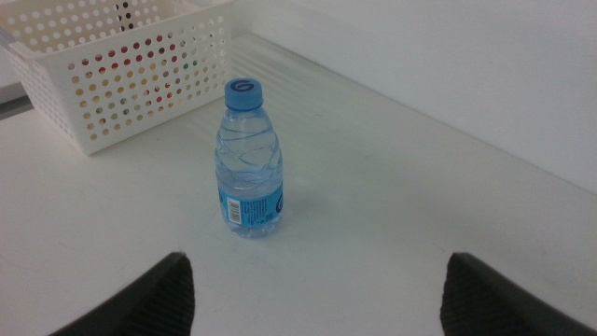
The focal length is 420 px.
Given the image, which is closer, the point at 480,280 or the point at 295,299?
the point at 480,280

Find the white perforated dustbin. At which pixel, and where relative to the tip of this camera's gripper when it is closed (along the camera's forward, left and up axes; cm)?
(122, 69), offset (37.1, 20.4, 14.8)

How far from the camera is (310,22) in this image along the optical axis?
71.3 centimetres

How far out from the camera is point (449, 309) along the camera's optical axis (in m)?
0.114

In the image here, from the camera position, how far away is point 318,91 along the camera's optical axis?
68.4cm

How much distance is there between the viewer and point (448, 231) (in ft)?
1.498

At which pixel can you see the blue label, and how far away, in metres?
(249, 205), 0.397 metres

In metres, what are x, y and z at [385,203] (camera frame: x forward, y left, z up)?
(0.484, -0.107, -0.039)

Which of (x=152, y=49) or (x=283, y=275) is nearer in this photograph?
(x=283, y=275)

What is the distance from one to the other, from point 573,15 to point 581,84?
0.254 feet

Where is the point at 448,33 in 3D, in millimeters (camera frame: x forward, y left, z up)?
(551, -203, 178)

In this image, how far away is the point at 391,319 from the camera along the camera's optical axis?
37.0 centimetres

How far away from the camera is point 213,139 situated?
1.867ft

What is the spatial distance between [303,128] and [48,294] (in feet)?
1.197

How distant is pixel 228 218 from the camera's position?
0.420m

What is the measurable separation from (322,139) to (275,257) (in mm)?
215

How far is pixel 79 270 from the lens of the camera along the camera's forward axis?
39.5cm

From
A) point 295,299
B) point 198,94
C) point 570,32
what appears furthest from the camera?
point 198,94

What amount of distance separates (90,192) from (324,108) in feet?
1.124
